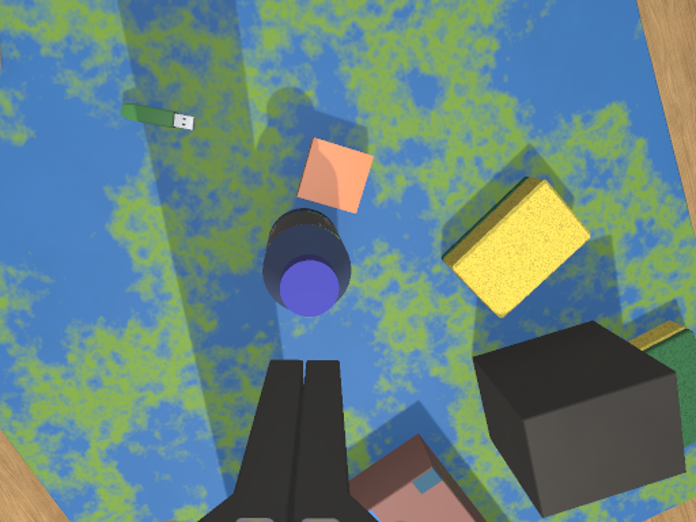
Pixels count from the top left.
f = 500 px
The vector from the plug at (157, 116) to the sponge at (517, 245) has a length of 25.2cm.
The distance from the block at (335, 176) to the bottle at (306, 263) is 9.7cm.
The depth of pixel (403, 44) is 33.6cm.
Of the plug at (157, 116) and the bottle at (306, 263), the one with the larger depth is the plug.
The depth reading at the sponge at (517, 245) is 34.7cm.
